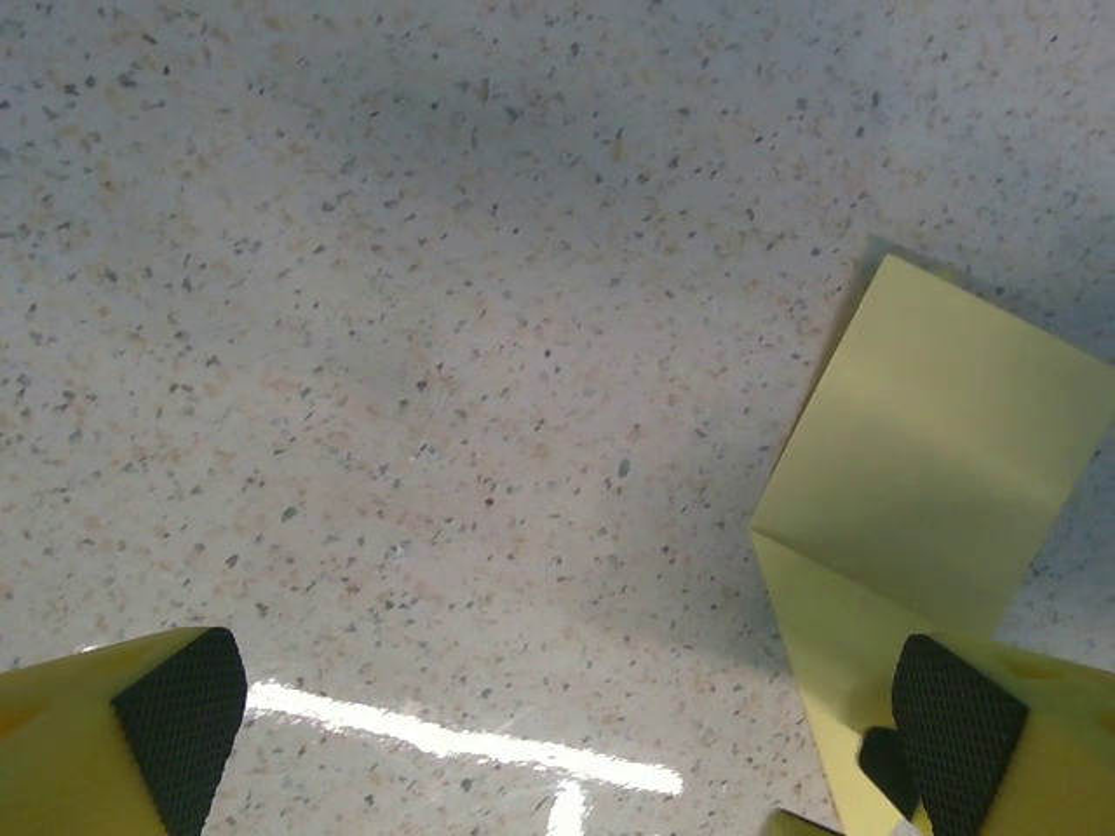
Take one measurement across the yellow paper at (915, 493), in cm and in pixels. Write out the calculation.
Real size ~ 15.1 cm
Edge pixels: (805, 701), (1009, 316)
Size in the image = sqrt((1009 - 805)**2 + (701 - 316)**2) = 436 px
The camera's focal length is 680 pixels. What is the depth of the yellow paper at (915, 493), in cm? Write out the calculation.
Depth = focal length * real size / size in the image = 680 * 15.1 / 436 = 23.6 cm
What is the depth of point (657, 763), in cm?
21.6
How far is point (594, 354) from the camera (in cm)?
19.8
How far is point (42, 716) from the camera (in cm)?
6.8
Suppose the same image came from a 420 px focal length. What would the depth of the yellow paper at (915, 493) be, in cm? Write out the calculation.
Depth = focal length * real size / size in the image = 420 * 15.1 / 436 = 14.5 cm
